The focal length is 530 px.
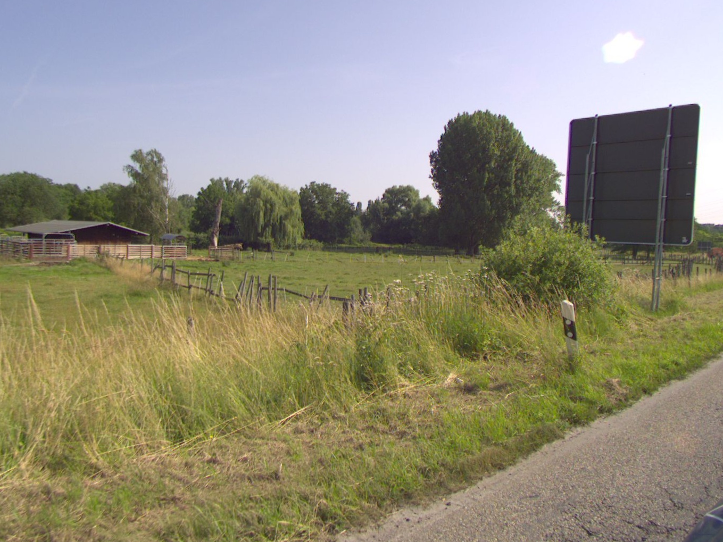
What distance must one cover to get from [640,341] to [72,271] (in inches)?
1536

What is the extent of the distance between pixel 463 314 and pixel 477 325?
1.23ft

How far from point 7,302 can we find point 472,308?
18.5m

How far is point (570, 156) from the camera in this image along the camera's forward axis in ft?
53.0

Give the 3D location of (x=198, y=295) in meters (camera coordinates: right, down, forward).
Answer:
(-7.85, 1.14, 24.64)

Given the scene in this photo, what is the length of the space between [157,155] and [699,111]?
68532 mm

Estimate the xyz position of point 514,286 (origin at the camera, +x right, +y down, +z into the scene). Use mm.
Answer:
(3035, 294, 11171)

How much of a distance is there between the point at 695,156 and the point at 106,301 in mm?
21603

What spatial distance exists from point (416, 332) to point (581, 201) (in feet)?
33.6

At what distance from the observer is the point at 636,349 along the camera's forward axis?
9224mm

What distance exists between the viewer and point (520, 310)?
31.0 feet

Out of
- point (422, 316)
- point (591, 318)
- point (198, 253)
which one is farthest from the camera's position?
point (198, 253)

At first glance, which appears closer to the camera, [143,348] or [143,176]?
[143,348]

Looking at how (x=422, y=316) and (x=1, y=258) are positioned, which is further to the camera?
(x=1, y=258)

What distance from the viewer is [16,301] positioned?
19.2 metres

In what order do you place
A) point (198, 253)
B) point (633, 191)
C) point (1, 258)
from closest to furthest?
point (633, 191)
point (1, 258)
point (198, 253)

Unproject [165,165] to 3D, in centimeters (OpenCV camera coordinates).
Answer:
(-2677, -1377, 6889)

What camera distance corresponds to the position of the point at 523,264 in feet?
37.6

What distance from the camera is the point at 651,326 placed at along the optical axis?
12.4m

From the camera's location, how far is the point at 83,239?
54687mm

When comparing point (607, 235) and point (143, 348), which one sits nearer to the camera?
point (143, 348)

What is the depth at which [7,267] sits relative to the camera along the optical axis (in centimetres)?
3856

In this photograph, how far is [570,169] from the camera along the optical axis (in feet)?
52.9
